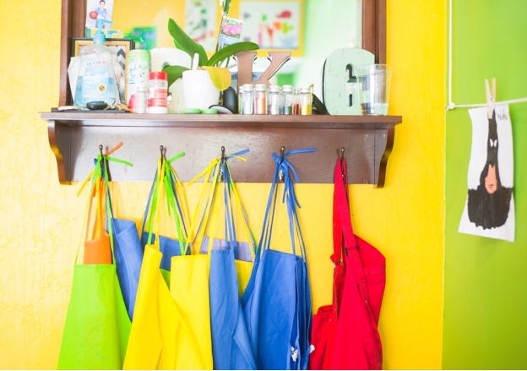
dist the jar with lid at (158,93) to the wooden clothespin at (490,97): 0.67 m.
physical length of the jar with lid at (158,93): 0.08 m.
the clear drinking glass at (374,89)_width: 0.06 m.
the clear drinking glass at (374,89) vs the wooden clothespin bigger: The clear drinking glass.
